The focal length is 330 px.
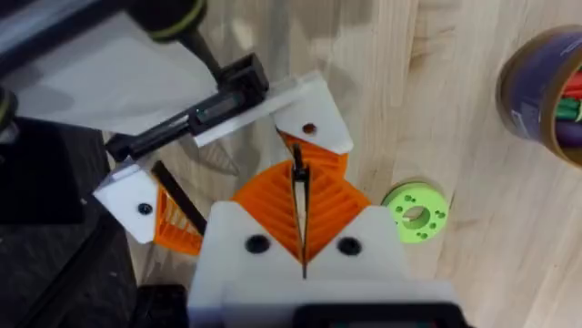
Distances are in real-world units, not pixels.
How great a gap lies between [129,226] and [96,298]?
5.947 ft

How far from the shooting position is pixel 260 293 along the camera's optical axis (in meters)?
0.104

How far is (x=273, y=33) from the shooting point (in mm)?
359

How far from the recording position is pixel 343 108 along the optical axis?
39.8 centimetres

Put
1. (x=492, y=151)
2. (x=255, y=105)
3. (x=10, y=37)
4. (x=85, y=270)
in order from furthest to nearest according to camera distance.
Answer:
(x=492, y=151)
(x=85, y=270)
(x=255, y=105)
(x=10, y=37)

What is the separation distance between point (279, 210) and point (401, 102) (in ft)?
0.931

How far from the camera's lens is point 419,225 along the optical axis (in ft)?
1.491

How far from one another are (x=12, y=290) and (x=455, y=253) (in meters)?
2.068

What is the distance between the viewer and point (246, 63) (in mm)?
209

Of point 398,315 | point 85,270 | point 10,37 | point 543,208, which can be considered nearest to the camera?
point 10,37

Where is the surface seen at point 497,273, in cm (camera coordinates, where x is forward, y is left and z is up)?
(52.1, -31.7, -18.0)

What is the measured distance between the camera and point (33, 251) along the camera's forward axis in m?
1.551

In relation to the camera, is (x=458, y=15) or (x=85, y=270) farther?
(x=458, y=15)

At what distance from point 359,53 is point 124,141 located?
270 millimetres

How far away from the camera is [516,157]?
43.8 centimetres

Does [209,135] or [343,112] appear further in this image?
[343,112]

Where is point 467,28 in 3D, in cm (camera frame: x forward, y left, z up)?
(36.8, -19.1, 14.5)

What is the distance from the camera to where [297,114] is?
8.26 inches

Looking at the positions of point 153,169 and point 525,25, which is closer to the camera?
point 153,169

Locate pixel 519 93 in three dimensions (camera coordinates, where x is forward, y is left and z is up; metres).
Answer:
(0.354, -0.239, 0.070)

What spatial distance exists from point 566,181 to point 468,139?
0.167 metres

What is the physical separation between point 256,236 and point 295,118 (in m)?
0.091

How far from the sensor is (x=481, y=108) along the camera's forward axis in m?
0.407
